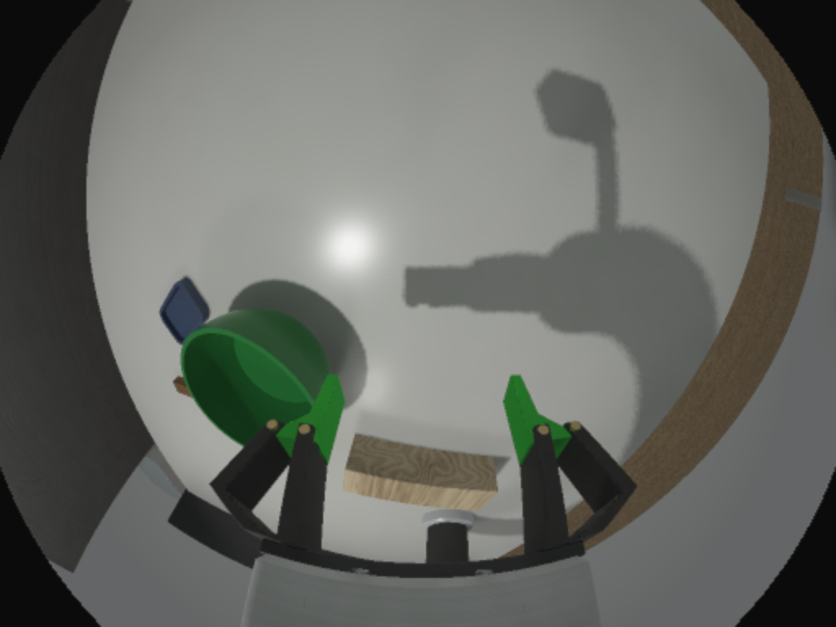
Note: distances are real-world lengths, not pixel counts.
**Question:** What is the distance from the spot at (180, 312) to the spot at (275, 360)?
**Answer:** 186mm.

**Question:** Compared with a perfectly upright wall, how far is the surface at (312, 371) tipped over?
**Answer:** 6°.

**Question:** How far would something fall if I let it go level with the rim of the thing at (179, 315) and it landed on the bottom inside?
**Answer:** 8mm.

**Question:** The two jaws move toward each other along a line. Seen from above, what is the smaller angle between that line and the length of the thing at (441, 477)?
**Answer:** 14°.

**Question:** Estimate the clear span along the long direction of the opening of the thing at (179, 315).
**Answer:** 70mm.

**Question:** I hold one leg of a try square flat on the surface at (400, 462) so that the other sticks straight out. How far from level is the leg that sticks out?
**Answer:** 0°.

